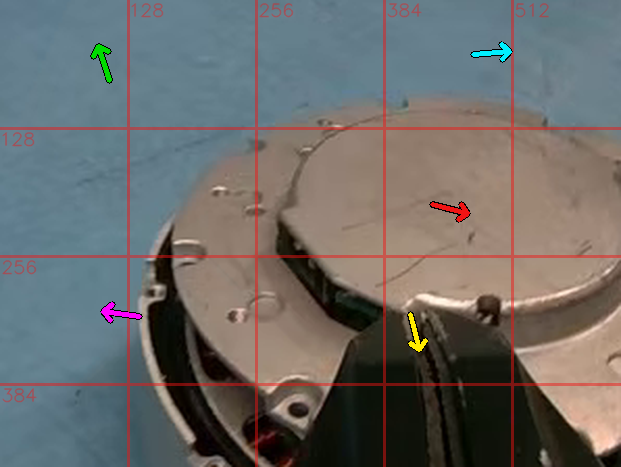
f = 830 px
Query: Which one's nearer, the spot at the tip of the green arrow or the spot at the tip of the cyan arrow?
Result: the spot at the tip of the green arrow
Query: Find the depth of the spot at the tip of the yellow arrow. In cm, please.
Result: 8.3 cm
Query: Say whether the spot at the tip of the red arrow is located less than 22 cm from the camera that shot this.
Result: yes
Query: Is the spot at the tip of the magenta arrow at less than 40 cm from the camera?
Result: yes
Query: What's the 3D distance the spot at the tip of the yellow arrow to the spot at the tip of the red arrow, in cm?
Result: 4.3 cm
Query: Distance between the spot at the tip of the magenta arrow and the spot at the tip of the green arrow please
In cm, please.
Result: 10.5 cm
